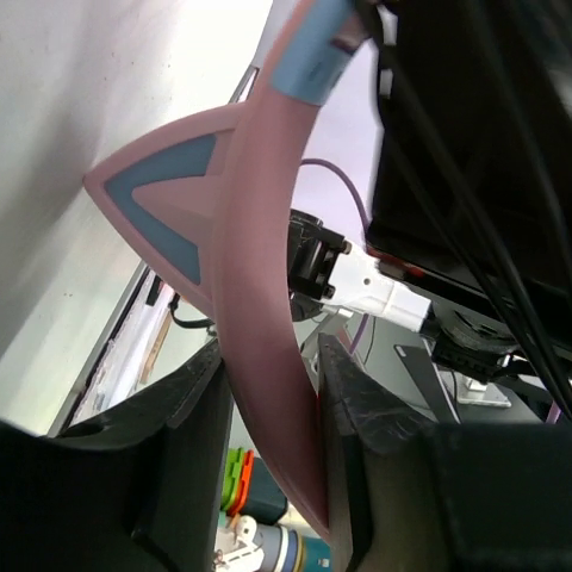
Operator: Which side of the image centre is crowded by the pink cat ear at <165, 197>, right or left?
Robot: left
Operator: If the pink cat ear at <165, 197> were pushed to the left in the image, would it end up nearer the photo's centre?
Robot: no
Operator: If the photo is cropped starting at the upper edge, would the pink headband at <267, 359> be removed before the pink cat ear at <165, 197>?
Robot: no
